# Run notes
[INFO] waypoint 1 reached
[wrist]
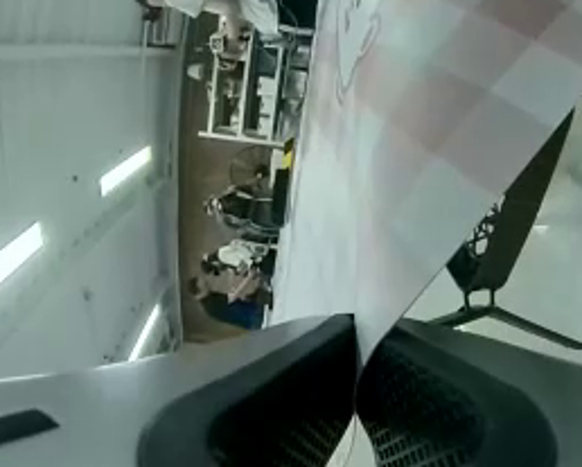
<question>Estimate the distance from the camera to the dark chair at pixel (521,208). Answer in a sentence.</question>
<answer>Seen from the camera, the dark chair at pixel (521,208) lies at a depth of 0.43 m.</answer>
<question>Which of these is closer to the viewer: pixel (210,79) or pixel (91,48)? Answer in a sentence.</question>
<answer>Between pixel (210,79) and pixel (91,48), the lens is nearest to pixel (91,48).</answer>
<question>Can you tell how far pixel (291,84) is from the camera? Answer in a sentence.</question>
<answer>The z-distance from the camera to pixel (291,84) is 4.15 m.</answer>
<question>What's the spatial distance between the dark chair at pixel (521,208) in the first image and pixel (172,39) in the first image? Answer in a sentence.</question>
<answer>The Euclidean distance from the dark chair at pixel (521,208) in the first image to pixel (172,39) in the first image measures 5.08 m.</answer>
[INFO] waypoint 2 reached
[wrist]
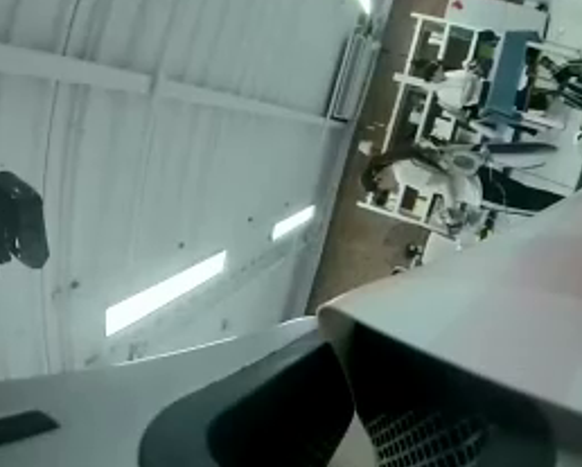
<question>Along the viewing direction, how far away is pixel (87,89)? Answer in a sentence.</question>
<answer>The estimated depth of pixel (87,89) from the camera is 1.57 m.</answer>
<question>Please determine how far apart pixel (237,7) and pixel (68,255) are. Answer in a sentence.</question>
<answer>The vector from pixel (237,7) to pixel (68,255) has a length of 1.83 m.</answer>
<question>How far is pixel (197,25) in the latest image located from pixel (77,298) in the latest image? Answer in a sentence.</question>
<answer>From pixel (197,25) in the latest image to pixel (77,298) in the latest image it is 1.77 m.</answer>
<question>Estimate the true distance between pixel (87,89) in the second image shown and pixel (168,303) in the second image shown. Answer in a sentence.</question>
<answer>In the real scene, pixel (87,89) in the second image shown and pixel (168,303) in the second image shown are separated by 1.49 m, point to point.</answer>
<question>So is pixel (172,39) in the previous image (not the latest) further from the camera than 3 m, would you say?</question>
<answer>Yep.</answer>
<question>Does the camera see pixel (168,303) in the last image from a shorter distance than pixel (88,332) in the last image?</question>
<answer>Nope.</answer>
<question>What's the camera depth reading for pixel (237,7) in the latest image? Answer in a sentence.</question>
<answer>Looking through the camera, pixel (237,7) in the latest image is about 1.95 m away.</answer>
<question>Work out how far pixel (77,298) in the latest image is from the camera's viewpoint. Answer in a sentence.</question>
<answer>The distance from the camera to pixel (77,298) in the latest image is 1.96 m.</answer>
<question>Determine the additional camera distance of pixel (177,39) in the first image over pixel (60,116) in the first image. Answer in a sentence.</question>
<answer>From the camera, pixel (177,39) in the first image is more distant than pixel (60,116) in the first image by 1.47 m.</answer>
